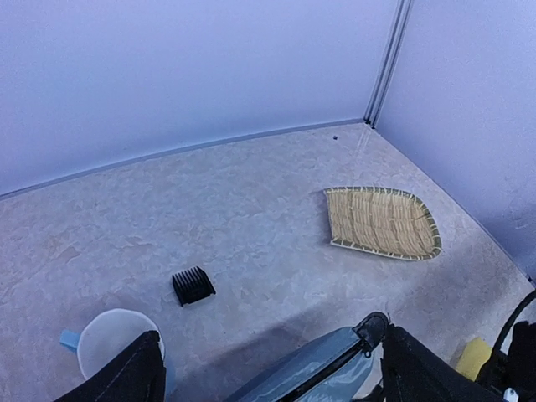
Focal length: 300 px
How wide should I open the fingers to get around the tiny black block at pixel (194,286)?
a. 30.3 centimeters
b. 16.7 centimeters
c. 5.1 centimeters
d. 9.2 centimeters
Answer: c.
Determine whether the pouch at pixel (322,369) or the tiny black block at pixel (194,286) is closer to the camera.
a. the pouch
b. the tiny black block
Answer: a.
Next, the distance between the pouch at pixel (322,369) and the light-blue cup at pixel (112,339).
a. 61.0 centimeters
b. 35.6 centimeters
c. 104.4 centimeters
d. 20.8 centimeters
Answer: d.
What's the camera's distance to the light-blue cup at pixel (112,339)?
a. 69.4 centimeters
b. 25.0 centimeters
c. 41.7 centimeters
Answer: b.
